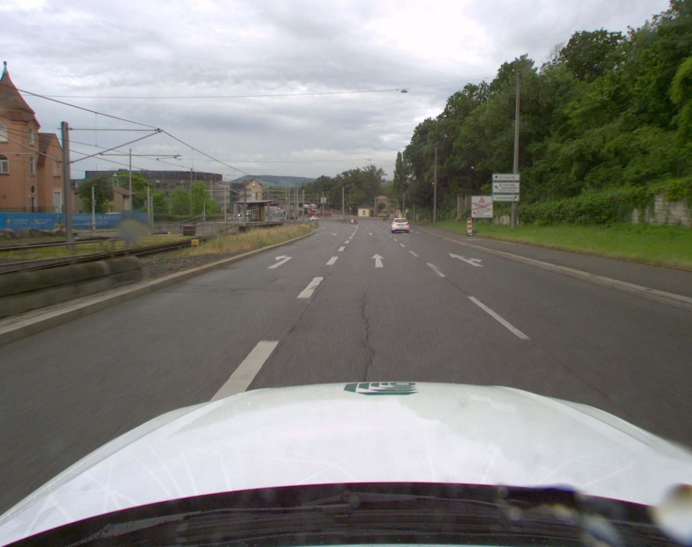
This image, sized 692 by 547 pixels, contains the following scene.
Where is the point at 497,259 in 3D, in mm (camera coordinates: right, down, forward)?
(5474, -502, 15442)

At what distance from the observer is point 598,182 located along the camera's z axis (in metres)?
24.8

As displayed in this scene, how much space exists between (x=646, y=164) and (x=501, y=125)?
22.8 m

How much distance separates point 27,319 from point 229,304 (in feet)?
9.37

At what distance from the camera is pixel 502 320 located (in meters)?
6.42

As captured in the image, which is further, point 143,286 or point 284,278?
point 284,278

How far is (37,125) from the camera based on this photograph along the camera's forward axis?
5815 centimetres

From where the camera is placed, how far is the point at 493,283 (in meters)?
10.0

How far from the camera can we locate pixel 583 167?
27.3 m

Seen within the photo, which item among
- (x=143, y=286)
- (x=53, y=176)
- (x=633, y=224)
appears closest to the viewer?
(x=143, y=286)

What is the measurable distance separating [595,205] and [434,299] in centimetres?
1774

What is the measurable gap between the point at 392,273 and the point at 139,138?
1727 cm

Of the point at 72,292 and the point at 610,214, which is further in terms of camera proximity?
the point at 610,214

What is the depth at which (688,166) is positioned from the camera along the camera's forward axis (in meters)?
18.1

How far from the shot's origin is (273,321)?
6.75 meters

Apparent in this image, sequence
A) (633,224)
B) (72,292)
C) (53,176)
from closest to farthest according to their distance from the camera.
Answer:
(72,292)
(633,224)
(53,176)

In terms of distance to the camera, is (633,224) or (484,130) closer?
(633,224)

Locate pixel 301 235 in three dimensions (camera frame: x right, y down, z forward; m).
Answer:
(-3.54, -3.22, 36.55)

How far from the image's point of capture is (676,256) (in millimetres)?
11318

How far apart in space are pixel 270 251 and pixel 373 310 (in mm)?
13977

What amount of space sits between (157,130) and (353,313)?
781 inches

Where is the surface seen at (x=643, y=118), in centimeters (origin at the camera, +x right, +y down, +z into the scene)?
(1854, -944, 2502)

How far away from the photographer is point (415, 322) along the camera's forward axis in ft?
21.2
